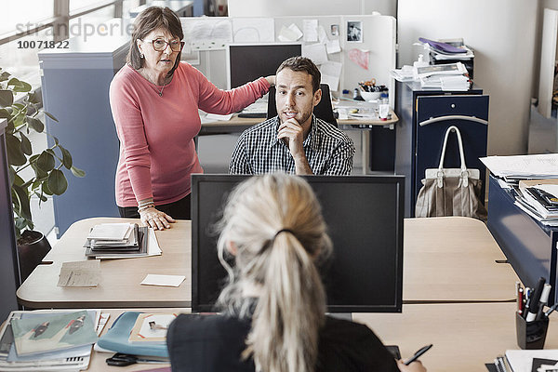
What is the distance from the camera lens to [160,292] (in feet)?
6.61

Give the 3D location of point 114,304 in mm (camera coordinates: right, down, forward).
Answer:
(-479, 346, 1975)

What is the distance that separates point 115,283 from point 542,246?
143 centimetres

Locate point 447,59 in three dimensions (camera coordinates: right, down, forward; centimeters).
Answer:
(106, -79, 423)

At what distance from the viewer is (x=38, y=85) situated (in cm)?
409

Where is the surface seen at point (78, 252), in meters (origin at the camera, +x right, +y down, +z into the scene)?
(-0.68, 0.23, 2.31)

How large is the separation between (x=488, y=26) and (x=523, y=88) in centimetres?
50

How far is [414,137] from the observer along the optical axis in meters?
4.04

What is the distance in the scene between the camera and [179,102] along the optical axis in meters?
2.69

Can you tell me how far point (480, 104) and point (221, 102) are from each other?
67.9 inches

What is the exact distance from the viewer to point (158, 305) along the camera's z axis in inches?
77.4

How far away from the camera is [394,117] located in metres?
4.31

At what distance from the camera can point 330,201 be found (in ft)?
5.39

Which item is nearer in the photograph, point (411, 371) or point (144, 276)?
point (411, 371)

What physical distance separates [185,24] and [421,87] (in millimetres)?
1701

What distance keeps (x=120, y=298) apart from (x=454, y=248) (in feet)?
3.64

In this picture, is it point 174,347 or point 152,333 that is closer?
point 174,347

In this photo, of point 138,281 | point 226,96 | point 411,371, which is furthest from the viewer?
point 226,96

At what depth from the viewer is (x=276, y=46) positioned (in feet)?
14.3

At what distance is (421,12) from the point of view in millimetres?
4625

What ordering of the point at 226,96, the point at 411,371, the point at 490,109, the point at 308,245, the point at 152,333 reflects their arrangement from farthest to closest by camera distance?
the point at 490,109
the point at 226,96
the point at 152,333
the point at 411,371
the point at 308,245

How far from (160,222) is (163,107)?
1.52 feet
